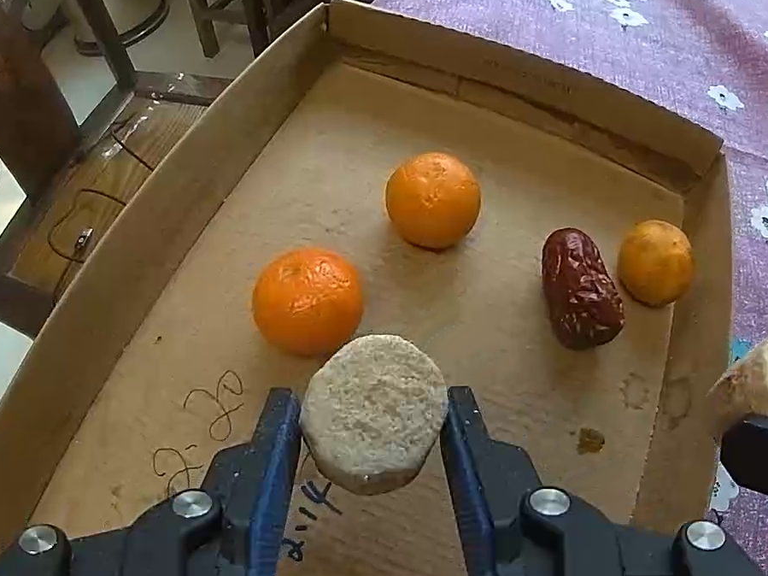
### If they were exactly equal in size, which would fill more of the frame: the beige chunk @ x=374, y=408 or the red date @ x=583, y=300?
The beige chunk.

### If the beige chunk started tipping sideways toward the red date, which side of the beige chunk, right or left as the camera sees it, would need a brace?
Right.

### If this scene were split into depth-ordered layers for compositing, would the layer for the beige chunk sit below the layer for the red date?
No.

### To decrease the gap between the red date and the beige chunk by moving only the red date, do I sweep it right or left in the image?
Left.

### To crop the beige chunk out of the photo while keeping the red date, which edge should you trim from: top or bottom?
Bottom.

